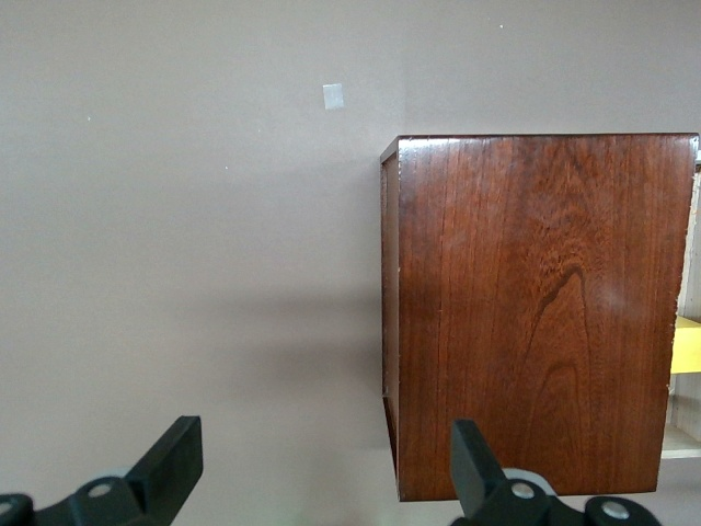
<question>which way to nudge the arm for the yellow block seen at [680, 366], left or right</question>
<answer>Right</answer>
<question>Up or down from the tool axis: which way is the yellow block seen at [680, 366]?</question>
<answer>Down</answer>
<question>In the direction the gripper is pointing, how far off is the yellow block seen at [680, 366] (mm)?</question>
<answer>264 mm</answer>
